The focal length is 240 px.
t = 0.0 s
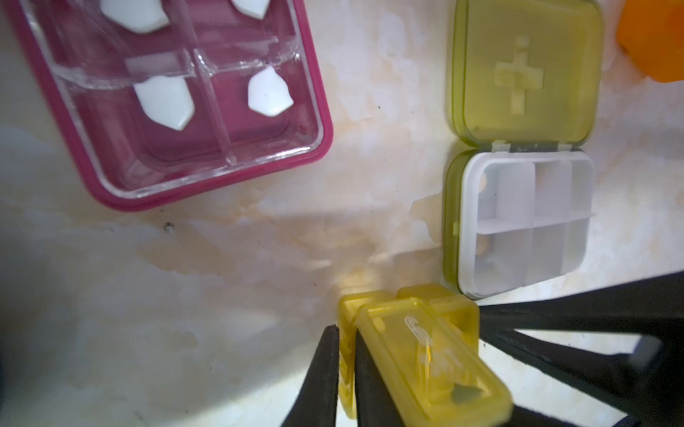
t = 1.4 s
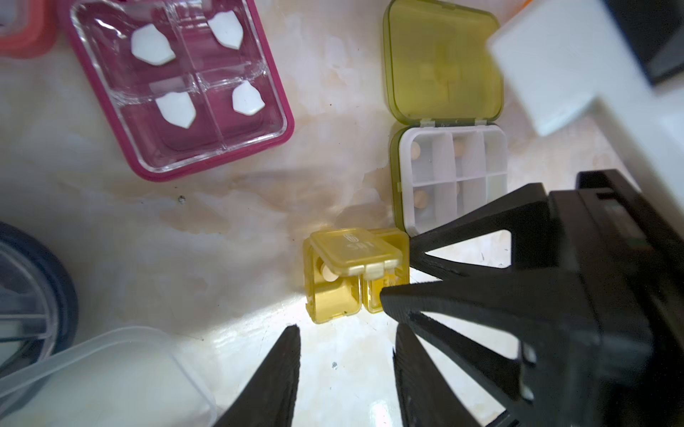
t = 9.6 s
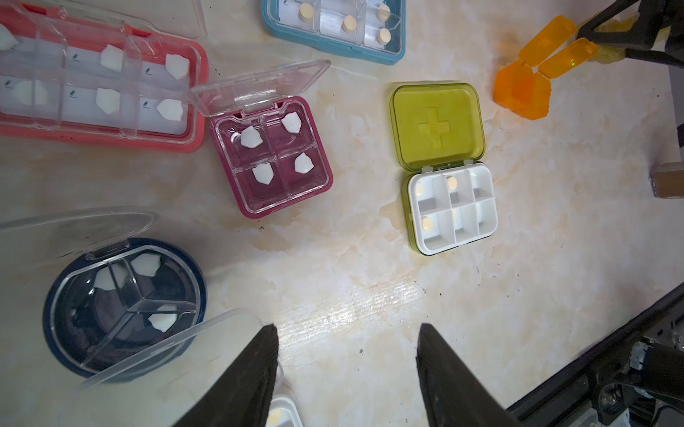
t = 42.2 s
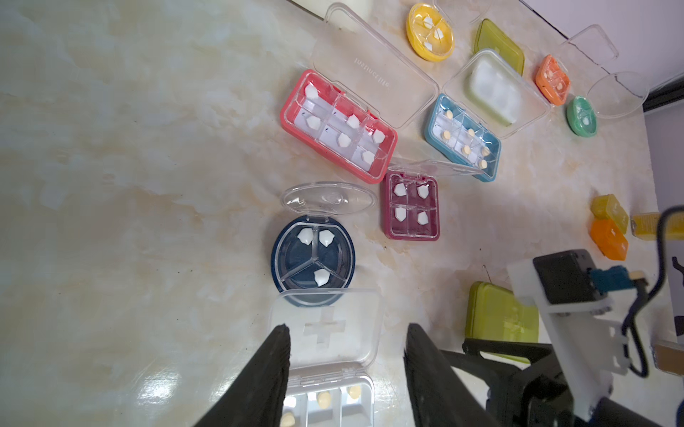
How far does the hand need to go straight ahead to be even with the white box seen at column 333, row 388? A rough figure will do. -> 0.05 m
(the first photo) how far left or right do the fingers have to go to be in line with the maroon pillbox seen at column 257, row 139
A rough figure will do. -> 0.03 m to the left
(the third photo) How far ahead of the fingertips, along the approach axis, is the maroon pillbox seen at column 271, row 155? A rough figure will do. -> 0.10 m
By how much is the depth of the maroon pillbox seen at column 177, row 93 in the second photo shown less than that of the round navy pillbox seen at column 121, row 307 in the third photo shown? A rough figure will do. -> 0.03 m
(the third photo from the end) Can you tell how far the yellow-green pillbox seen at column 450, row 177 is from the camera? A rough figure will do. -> 0.17 m
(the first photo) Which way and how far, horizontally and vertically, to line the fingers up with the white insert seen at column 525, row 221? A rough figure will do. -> 0.09 m to the right / 0.03 m up
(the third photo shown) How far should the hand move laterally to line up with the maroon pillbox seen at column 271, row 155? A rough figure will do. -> 0.05 m to the left
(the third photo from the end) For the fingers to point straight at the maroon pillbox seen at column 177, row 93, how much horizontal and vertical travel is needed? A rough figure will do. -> 0.07 m to the left / 0.08 m up
